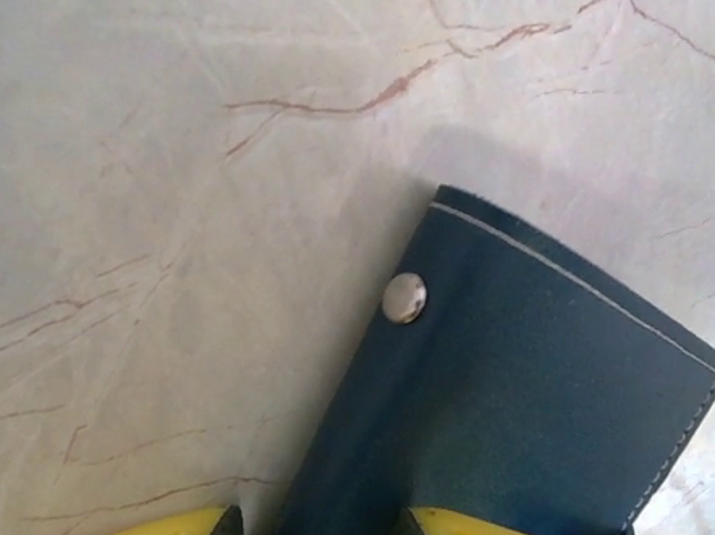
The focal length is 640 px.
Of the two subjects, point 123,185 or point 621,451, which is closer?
point 123,185

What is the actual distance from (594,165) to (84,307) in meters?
0.089

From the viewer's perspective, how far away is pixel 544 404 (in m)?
0.098

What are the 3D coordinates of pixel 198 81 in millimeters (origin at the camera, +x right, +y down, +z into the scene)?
(-17, -19, 66)

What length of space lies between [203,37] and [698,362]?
0.104 metres

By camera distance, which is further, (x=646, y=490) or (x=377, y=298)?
(x=646, y=490)

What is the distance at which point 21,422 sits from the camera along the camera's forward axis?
65 mm

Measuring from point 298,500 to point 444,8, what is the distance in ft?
0.223

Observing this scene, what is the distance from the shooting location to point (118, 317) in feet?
0.224

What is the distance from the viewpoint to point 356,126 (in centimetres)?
8.0

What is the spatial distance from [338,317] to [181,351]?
0.023 meters

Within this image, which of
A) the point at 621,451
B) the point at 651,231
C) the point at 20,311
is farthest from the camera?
the point at 651,231

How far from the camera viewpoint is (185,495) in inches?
3.24

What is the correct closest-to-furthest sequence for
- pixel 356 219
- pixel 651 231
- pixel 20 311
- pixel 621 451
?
pixel 20 311 < pixel 356 219 < pixel 621 451 < pixel 651 231

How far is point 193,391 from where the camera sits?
3.06 inches

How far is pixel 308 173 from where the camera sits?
78 mm

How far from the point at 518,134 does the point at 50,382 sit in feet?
0.243

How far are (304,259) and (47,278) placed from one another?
3.1 cm

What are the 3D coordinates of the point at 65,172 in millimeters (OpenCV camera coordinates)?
(-28, -9, 60)

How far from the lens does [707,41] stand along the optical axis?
124 mm

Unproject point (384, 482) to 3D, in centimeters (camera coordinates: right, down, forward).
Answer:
(0.4, 2.9, 8.6)

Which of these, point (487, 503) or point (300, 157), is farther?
point (487, 503)

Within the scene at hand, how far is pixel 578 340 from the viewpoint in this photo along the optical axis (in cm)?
9.7
